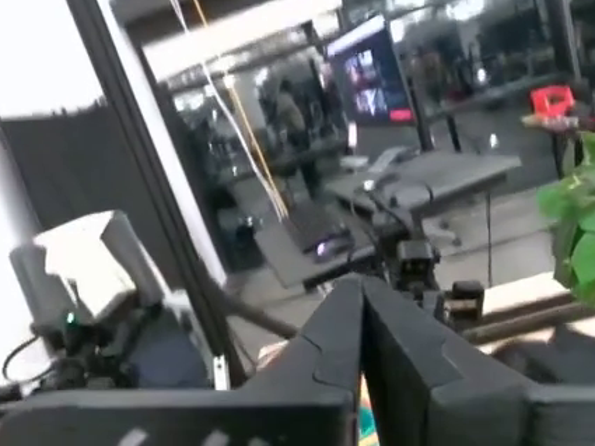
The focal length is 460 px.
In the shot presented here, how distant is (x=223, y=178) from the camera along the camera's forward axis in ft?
13.96

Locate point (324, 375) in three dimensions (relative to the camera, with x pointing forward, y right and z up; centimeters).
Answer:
(6.1, 0.4, -2.1)

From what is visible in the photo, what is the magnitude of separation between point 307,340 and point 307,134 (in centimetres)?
400.9

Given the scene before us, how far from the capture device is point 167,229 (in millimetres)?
780

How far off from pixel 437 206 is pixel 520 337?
54.4 cm

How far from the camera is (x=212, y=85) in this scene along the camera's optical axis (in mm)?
3993

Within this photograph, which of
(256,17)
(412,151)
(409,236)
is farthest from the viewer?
(256,17)

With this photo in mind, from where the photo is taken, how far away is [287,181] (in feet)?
13.67

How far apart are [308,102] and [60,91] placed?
1911 mm

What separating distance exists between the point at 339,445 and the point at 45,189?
352.2 centimetres

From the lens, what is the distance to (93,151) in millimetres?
3394

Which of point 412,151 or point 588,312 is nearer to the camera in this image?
point 588,312

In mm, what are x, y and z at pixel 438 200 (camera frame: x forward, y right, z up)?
(1259, 399, 63)

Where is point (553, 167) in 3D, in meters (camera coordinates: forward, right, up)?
(3.482, 2.037, 0.445)

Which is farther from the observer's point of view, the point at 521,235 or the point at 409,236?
the point at 521,235

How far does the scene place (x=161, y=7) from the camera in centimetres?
362.8

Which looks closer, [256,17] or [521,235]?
[521,235]

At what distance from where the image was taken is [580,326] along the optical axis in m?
0.75

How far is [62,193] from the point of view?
10.452ft

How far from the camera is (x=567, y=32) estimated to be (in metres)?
3.15

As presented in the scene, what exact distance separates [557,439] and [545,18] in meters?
3.97

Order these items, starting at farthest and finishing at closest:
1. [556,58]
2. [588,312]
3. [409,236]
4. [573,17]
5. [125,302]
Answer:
[556,58] > [573,17] > [125,302] > [588,312] > [409,236]

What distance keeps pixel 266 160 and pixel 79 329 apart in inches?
133.72
